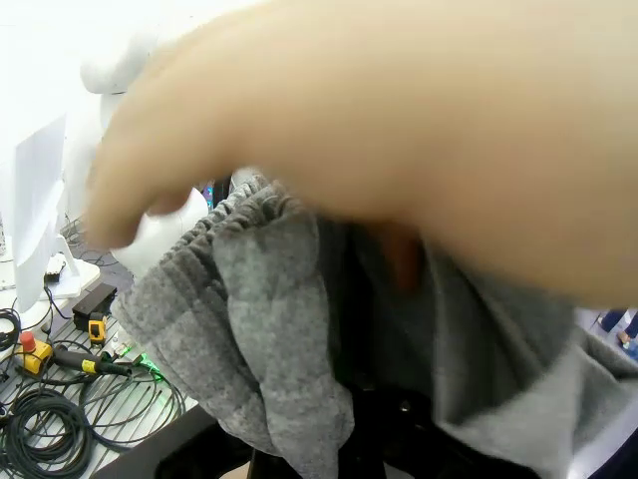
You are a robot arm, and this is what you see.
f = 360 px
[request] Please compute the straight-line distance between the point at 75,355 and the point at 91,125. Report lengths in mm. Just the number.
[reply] 2722
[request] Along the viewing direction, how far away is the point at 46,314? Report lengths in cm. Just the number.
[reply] 73.0
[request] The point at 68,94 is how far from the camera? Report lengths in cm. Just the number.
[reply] 214.8
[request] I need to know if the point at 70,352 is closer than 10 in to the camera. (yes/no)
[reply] No
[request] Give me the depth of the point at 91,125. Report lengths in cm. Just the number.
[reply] 256.7
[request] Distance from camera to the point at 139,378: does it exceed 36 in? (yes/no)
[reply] No
